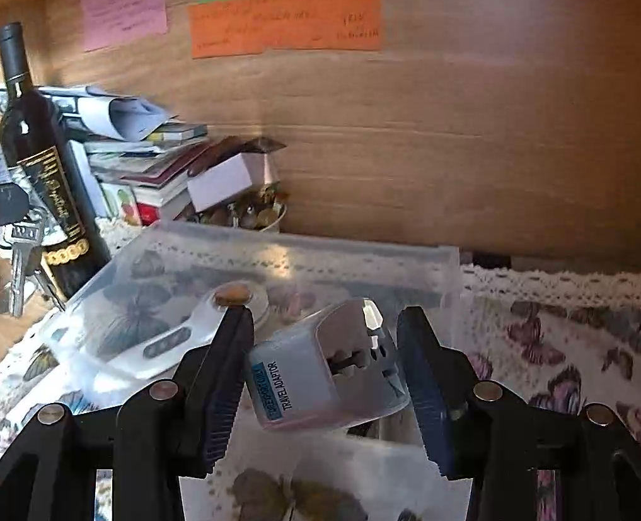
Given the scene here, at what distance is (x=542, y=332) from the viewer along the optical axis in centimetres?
28.1

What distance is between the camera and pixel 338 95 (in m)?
0.356

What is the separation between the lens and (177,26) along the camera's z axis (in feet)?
1.150

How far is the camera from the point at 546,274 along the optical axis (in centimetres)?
32.4

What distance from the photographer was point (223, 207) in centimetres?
38.3

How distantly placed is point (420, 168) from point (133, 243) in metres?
0.308

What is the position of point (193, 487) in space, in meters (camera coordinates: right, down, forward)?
(-0.077, 0.140, 0.200)

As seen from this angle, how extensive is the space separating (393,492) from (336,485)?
1.30 inches

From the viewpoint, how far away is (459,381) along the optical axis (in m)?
0.079

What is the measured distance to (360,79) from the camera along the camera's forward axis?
0.340 metres

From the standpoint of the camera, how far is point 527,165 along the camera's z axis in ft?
1.101

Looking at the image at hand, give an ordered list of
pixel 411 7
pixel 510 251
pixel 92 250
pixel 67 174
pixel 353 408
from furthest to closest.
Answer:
1. pixel 510 251
2. pixel 92 250
3. pixel 67 174
4. pixel 411 7
5. pixel 353 408

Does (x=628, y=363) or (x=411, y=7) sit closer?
(x=628, y=363)

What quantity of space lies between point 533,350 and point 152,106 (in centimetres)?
44.1

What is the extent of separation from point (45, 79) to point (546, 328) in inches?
26.79

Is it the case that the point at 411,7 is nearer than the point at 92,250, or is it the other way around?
the point at 411,7

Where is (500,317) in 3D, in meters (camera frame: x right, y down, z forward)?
(0.151, 0.051, 0.302)

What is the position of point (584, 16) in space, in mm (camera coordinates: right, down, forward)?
(236, -209, 234)

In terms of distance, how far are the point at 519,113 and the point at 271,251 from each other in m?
0.270

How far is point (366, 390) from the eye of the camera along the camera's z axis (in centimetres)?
9.3

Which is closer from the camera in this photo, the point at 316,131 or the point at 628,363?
the point at 628,363

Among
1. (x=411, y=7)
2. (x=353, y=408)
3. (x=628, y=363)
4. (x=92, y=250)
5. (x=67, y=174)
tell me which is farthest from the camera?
(x=92, y=250)

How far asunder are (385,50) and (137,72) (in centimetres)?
29.8
